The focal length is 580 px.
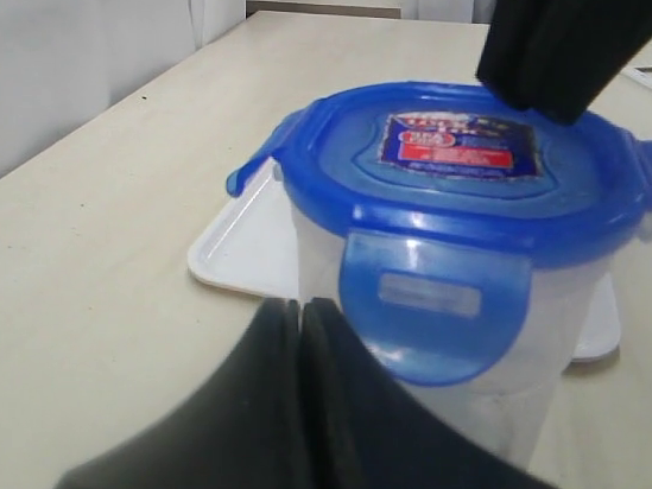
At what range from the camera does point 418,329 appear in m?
0.11

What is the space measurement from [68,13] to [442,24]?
0.57 metres

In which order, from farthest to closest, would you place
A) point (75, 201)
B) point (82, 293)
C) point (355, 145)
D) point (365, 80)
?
point (365, 80) > point (75, 201) > point (82, 293) > point (355, 145)

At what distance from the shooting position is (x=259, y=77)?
27.21 inches

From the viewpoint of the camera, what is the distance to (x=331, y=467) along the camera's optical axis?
61 mm

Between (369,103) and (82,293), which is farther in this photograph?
(82,293)

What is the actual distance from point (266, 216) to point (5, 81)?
0.25 m

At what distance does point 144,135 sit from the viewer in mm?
552

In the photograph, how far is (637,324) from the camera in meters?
0.34

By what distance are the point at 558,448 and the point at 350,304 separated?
0.678 feet

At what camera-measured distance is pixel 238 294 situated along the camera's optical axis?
0.36 meters

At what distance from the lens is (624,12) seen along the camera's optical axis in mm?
124

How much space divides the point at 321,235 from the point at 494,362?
0.04 m

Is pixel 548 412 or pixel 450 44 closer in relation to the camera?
pixel 548 412

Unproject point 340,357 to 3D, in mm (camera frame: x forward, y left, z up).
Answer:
(91, -2, -17)

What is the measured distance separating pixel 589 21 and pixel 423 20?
892 mm

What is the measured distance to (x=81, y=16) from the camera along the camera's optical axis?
54.6cm

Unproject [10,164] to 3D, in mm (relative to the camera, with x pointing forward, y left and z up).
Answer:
(492, 270, 69)

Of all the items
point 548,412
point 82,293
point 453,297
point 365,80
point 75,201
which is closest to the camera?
point 453,297

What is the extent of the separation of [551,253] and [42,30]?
52.2 centimetres

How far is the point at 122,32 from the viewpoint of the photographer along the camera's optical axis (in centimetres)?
61.1

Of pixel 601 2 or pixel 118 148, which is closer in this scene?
pixel 601 2

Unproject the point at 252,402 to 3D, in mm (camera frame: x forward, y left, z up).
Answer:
(76, 9, -20)
